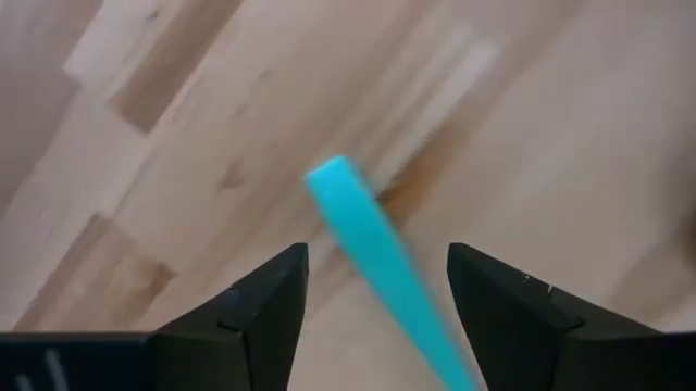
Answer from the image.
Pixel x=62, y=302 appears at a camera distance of 15.7 centimetres.
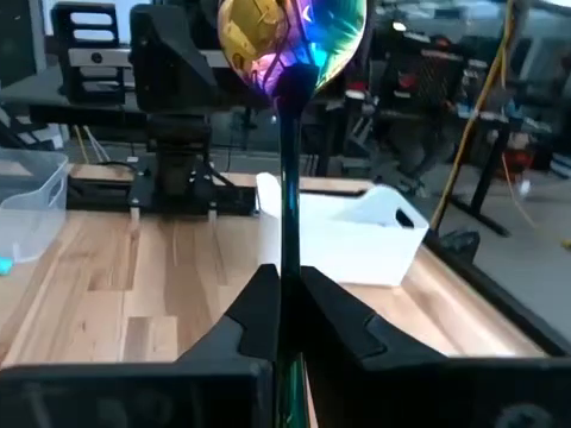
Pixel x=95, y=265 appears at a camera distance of 40.7 centimetres.
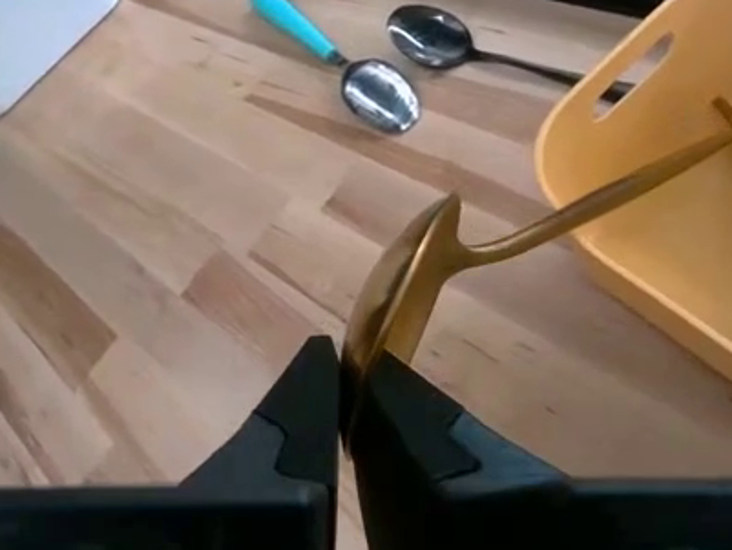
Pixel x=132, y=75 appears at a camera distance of 46.7 centimetres.
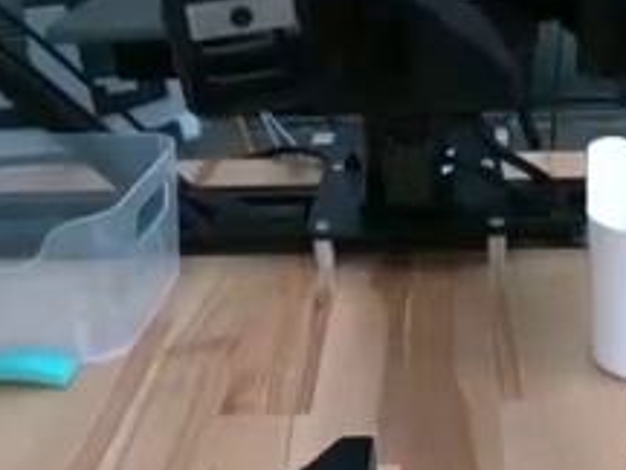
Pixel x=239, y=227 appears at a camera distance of 61.3 centimetres.
